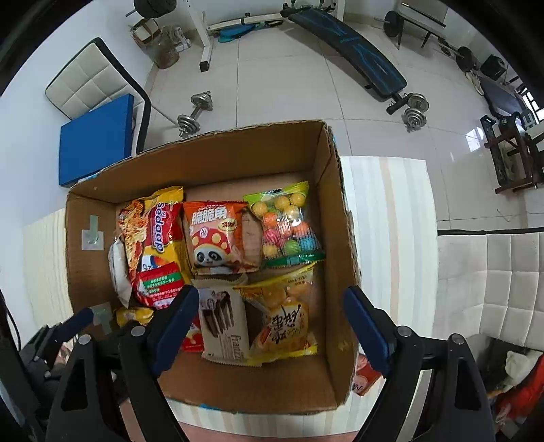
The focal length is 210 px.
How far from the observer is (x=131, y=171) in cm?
18.6

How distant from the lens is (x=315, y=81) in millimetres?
1012

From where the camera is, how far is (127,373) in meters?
0.044

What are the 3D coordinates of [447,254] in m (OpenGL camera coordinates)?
(0.554, -0.076, -0.478)

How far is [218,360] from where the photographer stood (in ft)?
0.728

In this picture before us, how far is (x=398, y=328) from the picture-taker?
68 mm

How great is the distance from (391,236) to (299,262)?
0.434 feet

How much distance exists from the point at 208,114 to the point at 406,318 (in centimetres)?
129.6

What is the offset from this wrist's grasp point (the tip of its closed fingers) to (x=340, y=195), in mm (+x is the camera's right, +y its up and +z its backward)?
(50, 62, -16)

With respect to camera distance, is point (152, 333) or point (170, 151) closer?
point (152, 333)

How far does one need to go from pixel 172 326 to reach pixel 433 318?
33.7 centimetres

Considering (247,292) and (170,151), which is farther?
(247,292)

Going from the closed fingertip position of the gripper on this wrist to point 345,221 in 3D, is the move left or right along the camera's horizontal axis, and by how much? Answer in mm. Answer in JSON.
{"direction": "right", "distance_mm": 53}

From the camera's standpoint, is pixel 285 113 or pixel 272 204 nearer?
pixel 272 204

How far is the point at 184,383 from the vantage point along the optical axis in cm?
17.7

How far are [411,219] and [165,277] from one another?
325mm

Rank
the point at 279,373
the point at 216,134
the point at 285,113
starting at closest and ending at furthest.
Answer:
the point at 216,134 < the point at 279,373 < the point at 285,113

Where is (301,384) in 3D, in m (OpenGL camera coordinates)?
(0.033, -0.162, -0.176)

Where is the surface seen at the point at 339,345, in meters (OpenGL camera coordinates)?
(0.066, -0.110, -0.173)

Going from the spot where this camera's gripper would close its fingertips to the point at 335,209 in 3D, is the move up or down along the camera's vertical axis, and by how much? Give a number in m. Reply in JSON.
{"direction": "up", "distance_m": 0.054}

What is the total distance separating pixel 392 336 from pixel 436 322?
682 mm

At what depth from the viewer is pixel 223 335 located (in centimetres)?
22.2

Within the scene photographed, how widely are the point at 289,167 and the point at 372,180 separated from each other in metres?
0.115

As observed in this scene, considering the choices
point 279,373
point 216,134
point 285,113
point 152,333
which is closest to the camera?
point 152,333

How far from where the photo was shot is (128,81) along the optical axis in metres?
0.528

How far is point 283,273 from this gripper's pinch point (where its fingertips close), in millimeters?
104

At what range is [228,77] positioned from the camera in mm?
1081
